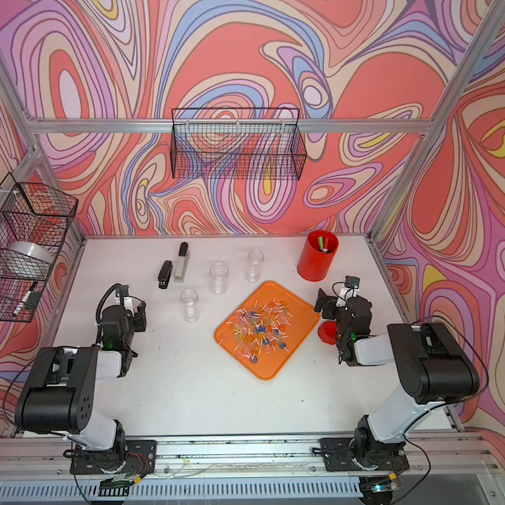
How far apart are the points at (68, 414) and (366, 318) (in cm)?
65.1
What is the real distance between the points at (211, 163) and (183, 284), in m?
0.42
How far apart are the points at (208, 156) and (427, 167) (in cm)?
69.1
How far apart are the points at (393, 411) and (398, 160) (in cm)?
80.9
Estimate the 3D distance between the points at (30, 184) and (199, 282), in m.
0.58
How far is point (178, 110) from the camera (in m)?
0.90
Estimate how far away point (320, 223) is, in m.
1.24
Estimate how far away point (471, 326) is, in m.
0.79
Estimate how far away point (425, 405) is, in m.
0.52
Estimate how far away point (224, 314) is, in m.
1.00
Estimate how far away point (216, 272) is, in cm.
100.3
